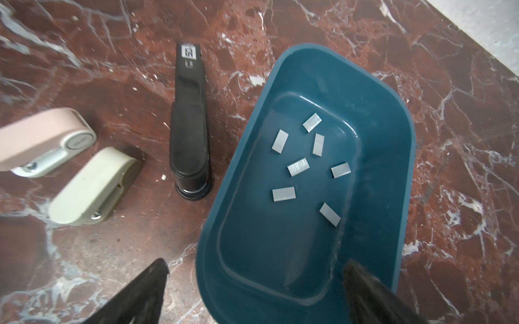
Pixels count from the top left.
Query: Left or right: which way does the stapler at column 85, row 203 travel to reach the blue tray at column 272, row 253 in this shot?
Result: right
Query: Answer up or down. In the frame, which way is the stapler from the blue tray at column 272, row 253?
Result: up
